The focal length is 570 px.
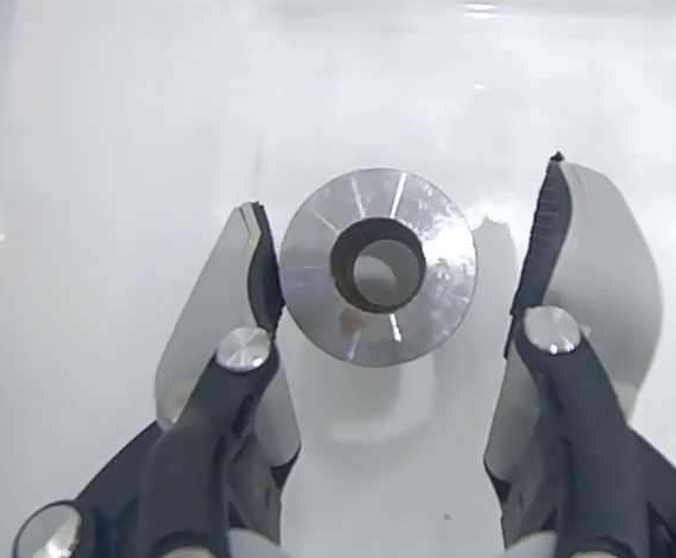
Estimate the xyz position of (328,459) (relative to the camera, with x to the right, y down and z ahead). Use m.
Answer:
(-0.003, 0.048, 0.159)

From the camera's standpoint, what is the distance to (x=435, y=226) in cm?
10.4

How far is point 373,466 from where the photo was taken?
0.516ft

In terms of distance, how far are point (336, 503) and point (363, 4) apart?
139 millimetres

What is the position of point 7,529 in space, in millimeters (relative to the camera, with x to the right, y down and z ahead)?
(-87, 66, 166)

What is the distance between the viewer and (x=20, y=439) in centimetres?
16.4

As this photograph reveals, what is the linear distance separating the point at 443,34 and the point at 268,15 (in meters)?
0.051

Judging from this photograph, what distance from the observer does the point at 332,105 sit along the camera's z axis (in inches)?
6.27

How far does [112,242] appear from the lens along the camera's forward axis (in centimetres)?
16.4

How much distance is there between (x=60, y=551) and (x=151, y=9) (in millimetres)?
141

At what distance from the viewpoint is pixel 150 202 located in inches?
6.45

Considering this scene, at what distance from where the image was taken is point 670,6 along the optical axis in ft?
0.473

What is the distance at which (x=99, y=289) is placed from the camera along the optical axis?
16.4cm

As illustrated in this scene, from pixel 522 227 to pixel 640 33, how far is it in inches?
2.70

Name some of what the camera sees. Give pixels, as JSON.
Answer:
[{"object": "metal ring", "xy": [379, 271]}]
